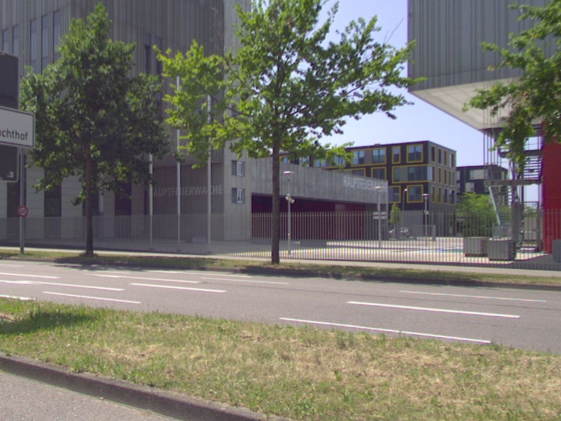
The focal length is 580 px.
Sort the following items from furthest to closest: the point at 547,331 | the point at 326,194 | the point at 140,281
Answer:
the point at 326,194 → the point at 140,281 → the point at 547,331

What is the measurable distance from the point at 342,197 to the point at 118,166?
1904 inches

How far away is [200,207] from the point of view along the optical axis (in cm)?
5410

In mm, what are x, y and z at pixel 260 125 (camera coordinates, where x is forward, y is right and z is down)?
(21009, -748, -2926)

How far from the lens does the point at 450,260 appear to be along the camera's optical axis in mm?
28184

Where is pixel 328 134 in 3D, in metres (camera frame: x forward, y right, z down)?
(18.83, 1.41, -2.29)

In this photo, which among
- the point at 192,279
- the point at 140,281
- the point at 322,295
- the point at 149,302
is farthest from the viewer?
the point at 192,279

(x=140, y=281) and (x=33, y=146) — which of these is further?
(x=140, y=281)

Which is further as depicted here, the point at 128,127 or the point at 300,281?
the point at 128,127

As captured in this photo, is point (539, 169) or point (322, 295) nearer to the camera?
point (322, 295)

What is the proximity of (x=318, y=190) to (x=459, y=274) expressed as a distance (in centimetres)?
4836

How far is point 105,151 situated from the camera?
83.0 feet

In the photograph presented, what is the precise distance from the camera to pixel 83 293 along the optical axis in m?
12.7

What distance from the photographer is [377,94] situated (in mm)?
22240

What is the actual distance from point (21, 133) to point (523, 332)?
306 inches

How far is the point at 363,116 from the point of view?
20.1 meters

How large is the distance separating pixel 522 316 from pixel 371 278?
25.3 ft

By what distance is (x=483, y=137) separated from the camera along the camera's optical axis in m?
37.3

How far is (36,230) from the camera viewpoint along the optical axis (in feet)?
127

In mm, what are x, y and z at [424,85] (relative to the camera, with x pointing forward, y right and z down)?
(26182, 5813, -5058)

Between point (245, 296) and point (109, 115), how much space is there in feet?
60.4

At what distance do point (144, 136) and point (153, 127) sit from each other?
4.79ft

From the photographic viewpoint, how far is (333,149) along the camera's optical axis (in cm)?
2414
